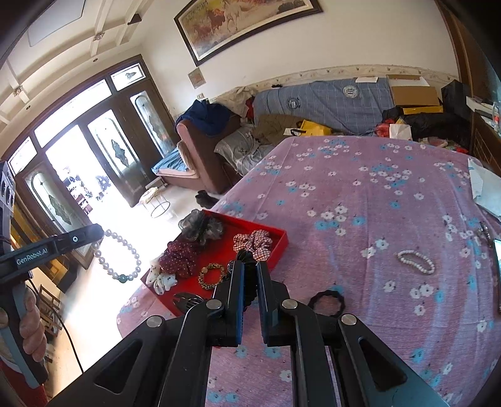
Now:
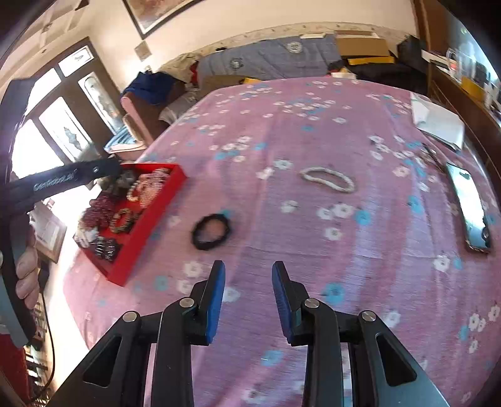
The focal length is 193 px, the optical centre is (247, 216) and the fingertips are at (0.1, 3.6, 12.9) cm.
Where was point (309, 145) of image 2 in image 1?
[399, 224]
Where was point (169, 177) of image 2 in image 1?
[274, 243]
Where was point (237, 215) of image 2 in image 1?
[349, 293]
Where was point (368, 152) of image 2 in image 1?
[443, 234]
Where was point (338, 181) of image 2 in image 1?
[423, 263]
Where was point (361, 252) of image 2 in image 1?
[436, 324]
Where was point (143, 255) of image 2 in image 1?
[247, 319]
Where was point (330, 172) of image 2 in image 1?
[418, 255]
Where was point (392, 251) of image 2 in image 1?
[454, 321]
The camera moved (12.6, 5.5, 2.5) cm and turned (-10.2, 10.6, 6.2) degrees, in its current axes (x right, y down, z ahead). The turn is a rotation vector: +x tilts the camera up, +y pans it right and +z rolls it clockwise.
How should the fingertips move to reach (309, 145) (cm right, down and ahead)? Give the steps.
Same point in image 1: (399, 224)
Lens distortion: too large to triangulate
Depth by eye ≈ 30.1 cm
Right of the camera ≈ 10.6 cm
Down from the camera ≈ -12.1 cm
From the fingertips = (right, down, depth) − fingertips = (10.6, -12.1, 30.1) − (0.1, 3.6, 12.9) = (10.5, -15.7, 17.2) cm
If I closed now, would that point be between the fingertips? no
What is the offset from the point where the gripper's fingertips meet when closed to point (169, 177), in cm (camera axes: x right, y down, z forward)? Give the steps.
Same point in image 1: (274, 243)
Lens distortion: too large to triangulate
Depth by eye ≈ 30.8 cm
Right of the camera ≈ -13.3 cm
Down from the camera ≈ -6.6 cm
From the fingertips = (right, down, depth) − fingertips = (-13.3, -6.6, 30.8) − (0.1, 3.6, 12.9) = (-13.4, -10.2, 17.9) cm
If I closed now, would that point be between the fingertips? no
